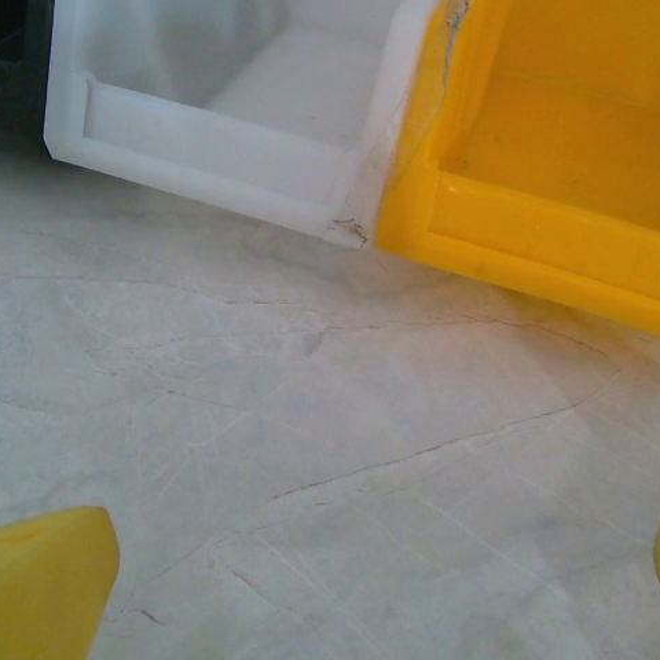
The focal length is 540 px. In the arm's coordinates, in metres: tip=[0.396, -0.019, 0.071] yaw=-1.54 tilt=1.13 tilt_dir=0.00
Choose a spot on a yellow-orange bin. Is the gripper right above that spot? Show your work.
Yellow-orange bin: at (616, 158)
Where the gripper would land: (369, 605)
Gap right in the image ~ 0.111 m
Gap up in the image ~ 0.183 m
Image right, in the arm's axes = (cos(yaw), sin(yaw)) = (cos(-1.54), sin(-1.54)) = (0.031, -1.000)
Image up, in the arm's axes = (-sin(yaw), cos(yaw)) = (1.000, 0.031)
Move = gap right * image right + gap up * image up = 0.111 * (0.031, -1.000) + 0.183 * (1.000, 0.031) = (0.186, -0.105) m
Goal = tip + move = (0.396, -0.019) + (0.186, -0.105) = (0.582, -0.124) m
Length of the move = sqrt(0.186**2 + (-0.105)**2) = 0.214 m
Lined up (within 0.02 m)? 0.214 >= 0.02, so no
